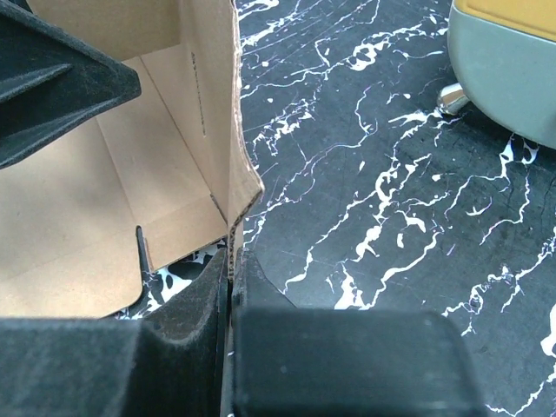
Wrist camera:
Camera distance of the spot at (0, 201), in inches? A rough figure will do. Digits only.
11

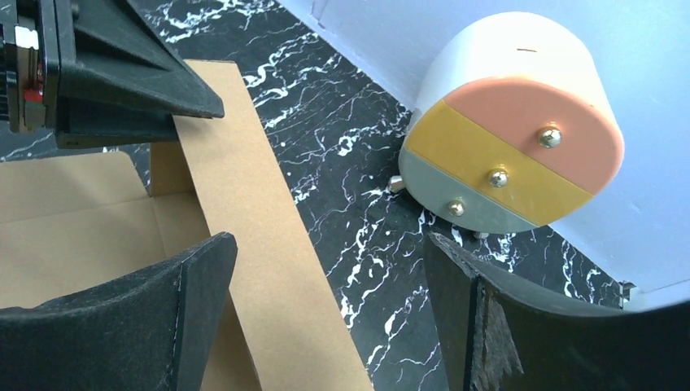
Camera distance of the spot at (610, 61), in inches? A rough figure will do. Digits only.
19

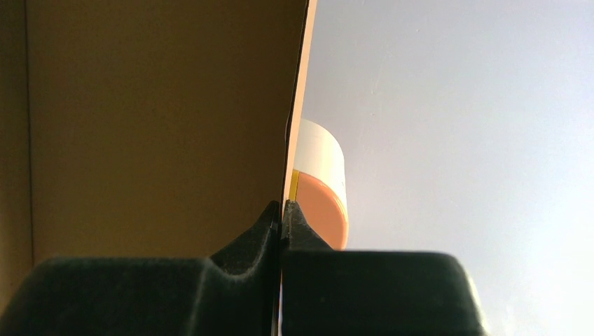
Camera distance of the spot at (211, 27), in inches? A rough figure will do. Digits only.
7

